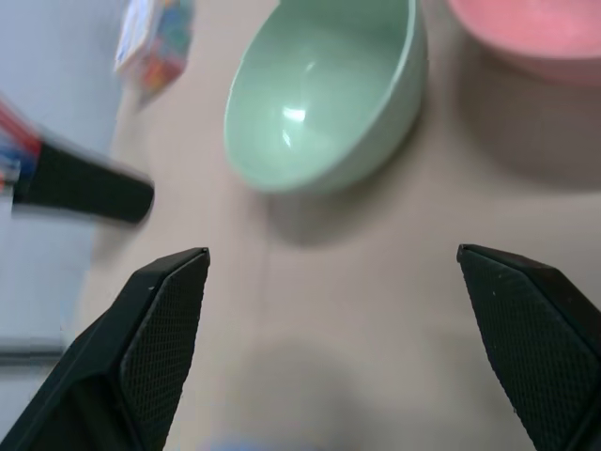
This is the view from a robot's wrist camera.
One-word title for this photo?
Bowls
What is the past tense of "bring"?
brought
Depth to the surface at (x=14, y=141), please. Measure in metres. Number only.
0.380
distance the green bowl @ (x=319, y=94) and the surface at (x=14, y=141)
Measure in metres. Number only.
0.330
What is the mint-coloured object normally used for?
holding food
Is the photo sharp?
No, most of the scene is blurry and out of focus.
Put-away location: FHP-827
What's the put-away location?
FHP-827
